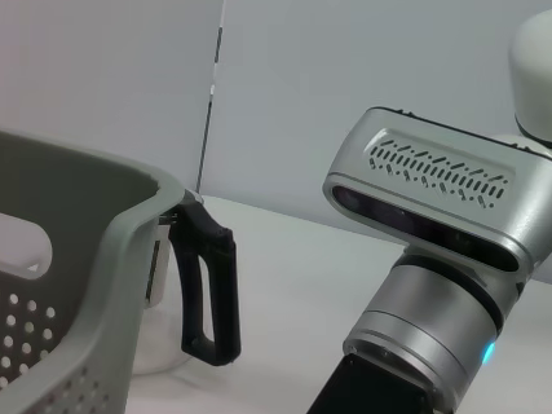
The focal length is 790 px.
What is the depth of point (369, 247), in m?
0.88
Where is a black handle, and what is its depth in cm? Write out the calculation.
Position in the image: (197, 237)
Endpoints: (198, 202), (216, 366)
Size in the image = sqrt((216 - 198)^2 + (366 - 202)^2) = 165 px
Physical size: about 11.1 cm
Depth = focal length * physical size / size in the image = 790 * 11.1 / 165 = 53.1 cm
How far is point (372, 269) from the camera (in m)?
0.81
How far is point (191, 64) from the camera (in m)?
0.89
